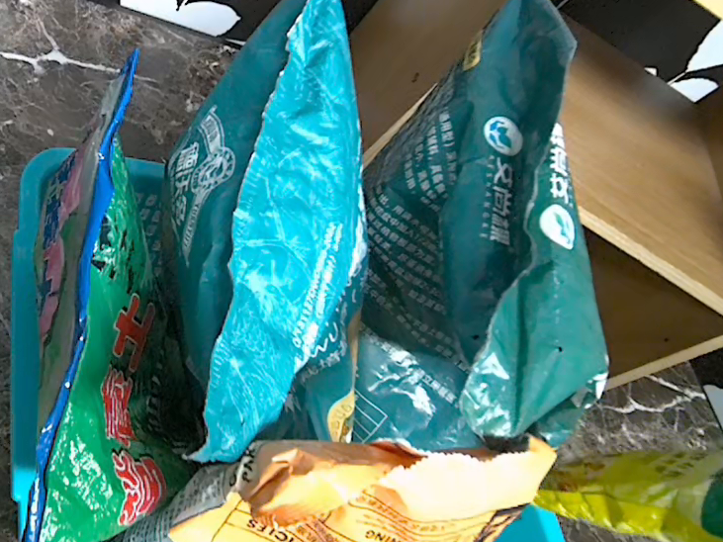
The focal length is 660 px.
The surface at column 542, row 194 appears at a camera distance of 315 millimeters.
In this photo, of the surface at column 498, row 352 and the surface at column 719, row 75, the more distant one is the surface at column 719, row 75.
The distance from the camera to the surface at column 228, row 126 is 280 millimeters.
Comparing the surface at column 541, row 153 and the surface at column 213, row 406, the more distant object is the surface at column 541, row 153.
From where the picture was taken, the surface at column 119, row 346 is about 266 millimeters away.
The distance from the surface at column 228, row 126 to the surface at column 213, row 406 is 116 millimeters.
